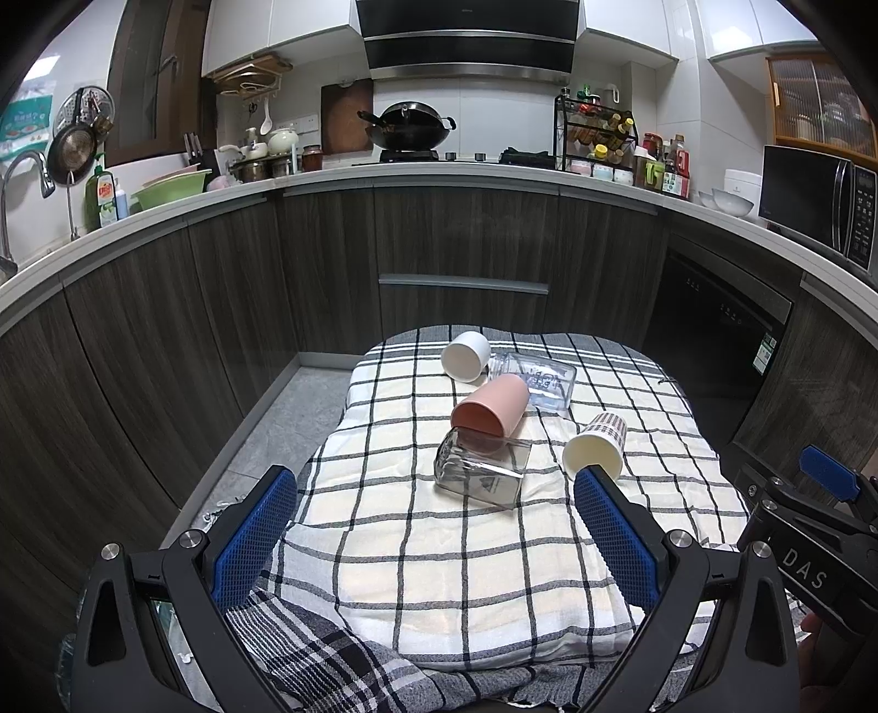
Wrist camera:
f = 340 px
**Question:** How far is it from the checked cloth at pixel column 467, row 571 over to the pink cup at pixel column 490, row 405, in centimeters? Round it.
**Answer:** 18 cm

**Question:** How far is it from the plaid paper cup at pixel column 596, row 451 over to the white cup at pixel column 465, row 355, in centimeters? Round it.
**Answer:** 25 cm

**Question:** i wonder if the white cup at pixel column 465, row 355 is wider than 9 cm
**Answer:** no

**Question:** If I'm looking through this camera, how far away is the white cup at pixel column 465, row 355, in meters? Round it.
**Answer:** 0.52 m

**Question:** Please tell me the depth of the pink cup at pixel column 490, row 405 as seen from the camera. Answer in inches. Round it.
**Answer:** 15 in

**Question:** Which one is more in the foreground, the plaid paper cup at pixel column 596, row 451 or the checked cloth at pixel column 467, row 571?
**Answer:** the checked cloth

